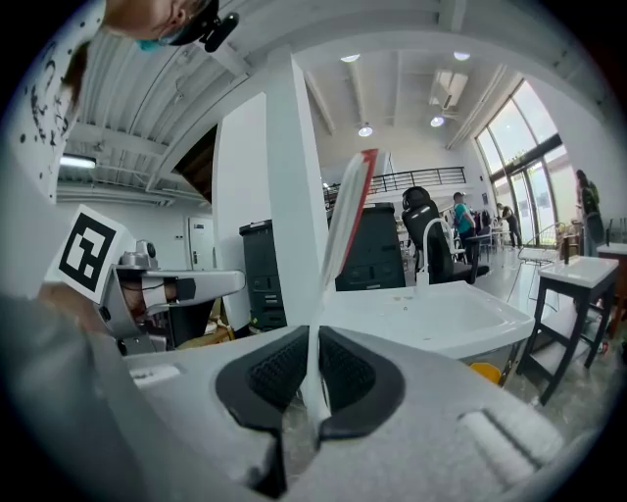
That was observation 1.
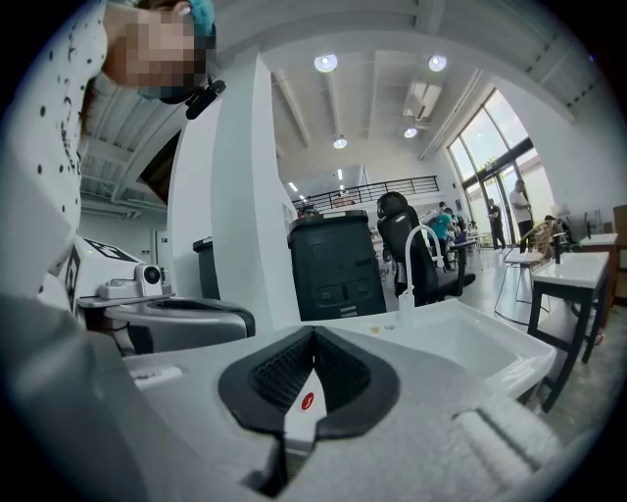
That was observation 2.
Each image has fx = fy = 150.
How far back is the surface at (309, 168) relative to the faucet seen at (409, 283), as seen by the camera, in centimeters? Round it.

515 cm

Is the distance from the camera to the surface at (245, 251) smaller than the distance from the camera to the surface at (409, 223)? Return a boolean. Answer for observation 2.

true

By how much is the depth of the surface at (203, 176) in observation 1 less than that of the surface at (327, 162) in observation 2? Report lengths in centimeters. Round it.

346 cm

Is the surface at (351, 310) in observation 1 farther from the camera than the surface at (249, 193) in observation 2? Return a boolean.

true

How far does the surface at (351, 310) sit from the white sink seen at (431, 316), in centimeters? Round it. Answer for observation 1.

31 cm

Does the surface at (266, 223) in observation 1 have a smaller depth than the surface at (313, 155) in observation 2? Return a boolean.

true

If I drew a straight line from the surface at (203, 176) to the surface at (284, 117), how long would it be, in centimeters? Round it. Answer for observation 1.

234 cm

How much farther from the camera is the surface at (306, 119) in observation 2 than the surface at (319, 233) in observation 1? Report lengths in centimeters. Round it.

366 cm

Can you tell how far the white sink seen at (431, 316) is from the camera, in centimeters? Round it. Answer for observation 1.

42 cm

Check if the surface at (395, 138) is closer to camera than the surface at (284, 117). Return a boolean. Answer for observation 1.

false

